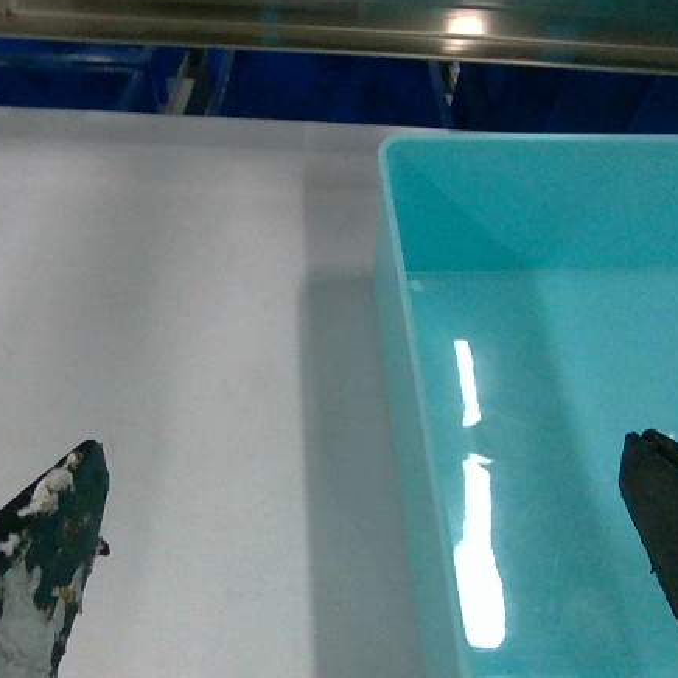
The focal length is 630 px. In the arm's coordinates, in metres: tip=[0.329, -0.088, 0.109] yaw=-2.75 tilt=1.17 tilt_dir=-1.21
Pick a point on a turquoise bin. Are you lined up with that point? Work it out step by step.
Turquoise bin: pixel (587, 290)
Spot straight below the gripper: (319, 660)
Offset right in the image: about 0.164 m
Offset up in the image: about 0.194 m
Image right, in the arm's axes = (cos(yaw), sin(yaw)) = (cos(-2.75), sin(-2.75)) = (-0.924, -0.382)
Image up, in the arm's axes = (-sin(yaw), cos(yaw)) = (0.382, -0.924)
Move = offset right * image right + offset up * image up = 0.164 * (-0.924, -0.382) + 0.194 * (0.382, -0.924) = (-0.077, -0.242) m
Target = tip + move = (0.329, -0.088) + (-0.077, -0.242) = (0.252, -0.330) m
Length of the move = sqrt((-0.077)^2 + (-0.242)^2) = 0.254 m
Lined up (within 0.02 m)? 0.254 >= 0.02, so no
